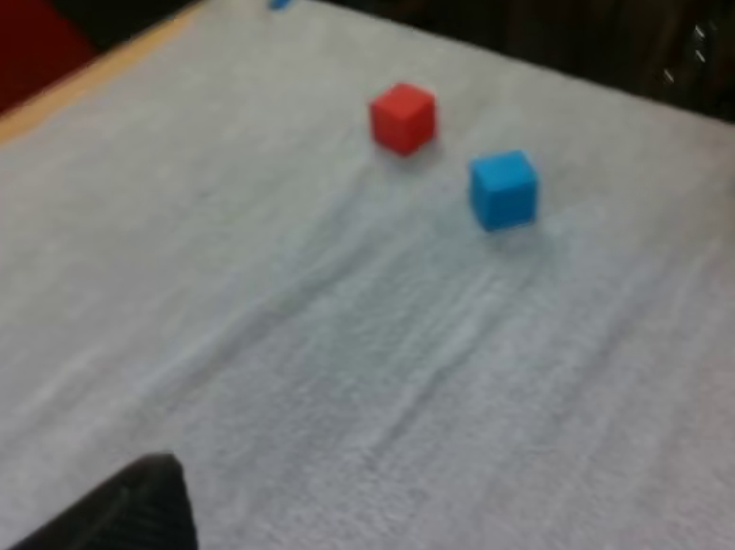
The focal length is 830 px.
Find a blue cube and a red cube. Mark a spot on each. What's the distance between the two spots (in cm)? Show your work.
Blue cube: at (503, 177), depth ≈ 57.4 cm
Red cube: at (402, 112), depth ≈ 63.0 cm
Gap in the image plane ≈ 9.2 cm
Depth gap = 63.0 - 57.4 = 5.6 cm
Distance = √(gap in the image plane² + depth gap²) = √(9.2² + 5.6²) = 10.8 cm
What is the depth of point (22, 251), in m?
0.584
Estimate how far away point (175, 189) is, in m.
0.625
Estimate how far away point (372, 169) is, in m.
0.635
